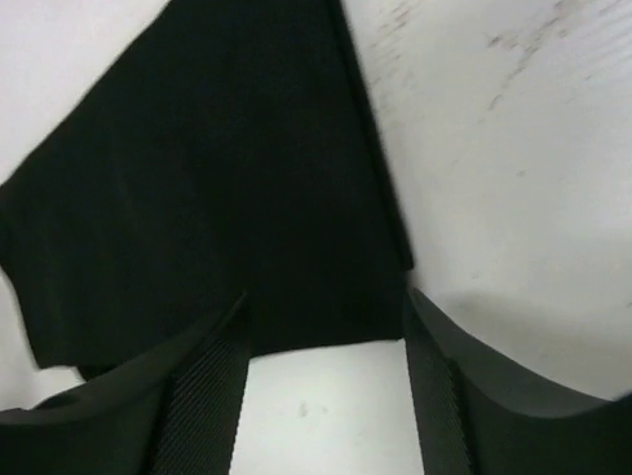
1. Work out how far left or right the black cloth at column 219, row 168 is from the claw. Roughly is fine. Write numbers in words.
two inches to the left
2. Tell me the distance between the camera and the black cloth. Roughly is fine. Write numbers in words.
nine inches
